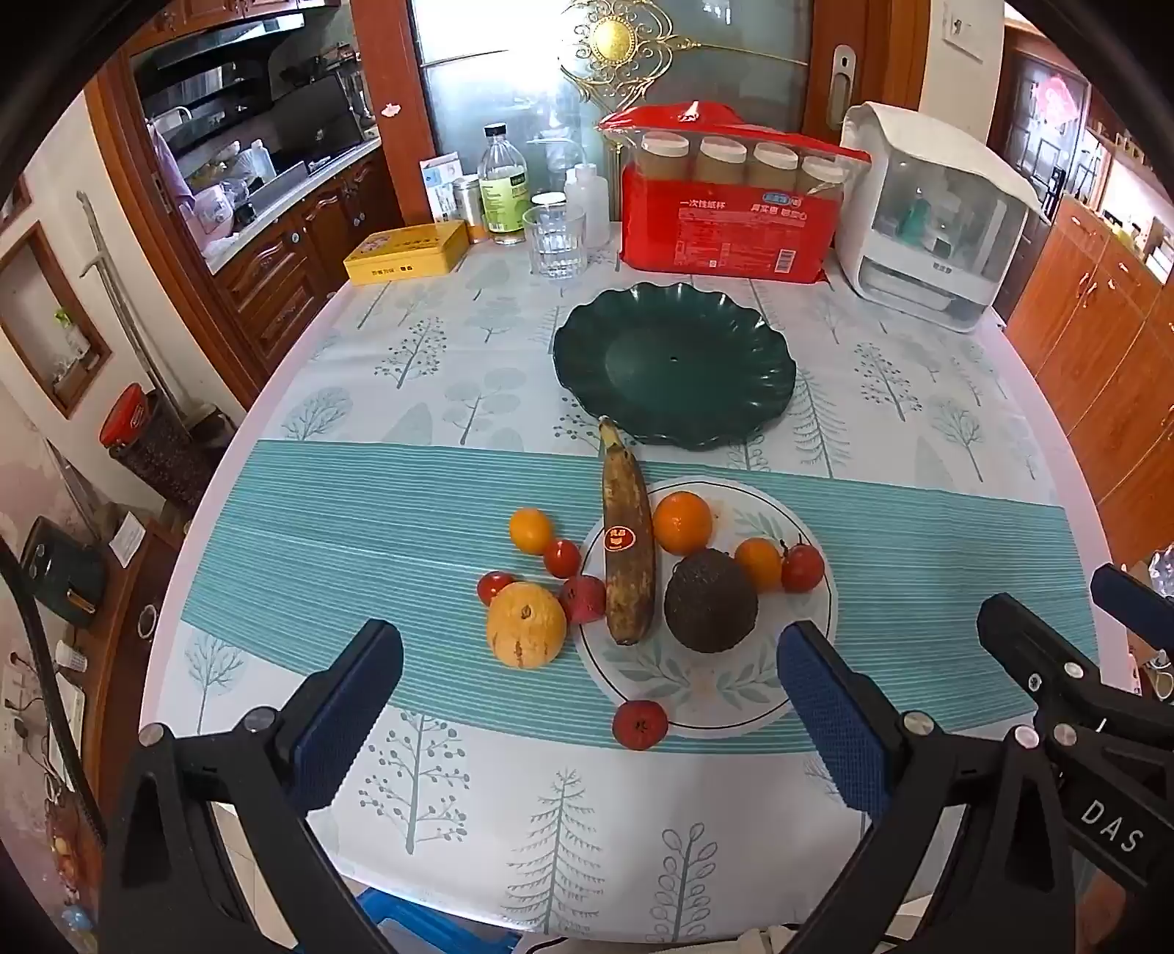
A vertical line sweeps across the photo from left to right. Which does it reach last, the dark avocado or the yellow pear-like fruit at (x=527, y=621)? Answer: the dark avocado
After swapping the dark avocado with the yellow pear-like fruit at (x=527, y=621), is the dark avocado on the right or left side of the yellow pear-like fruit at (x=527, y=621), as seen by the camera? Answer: left
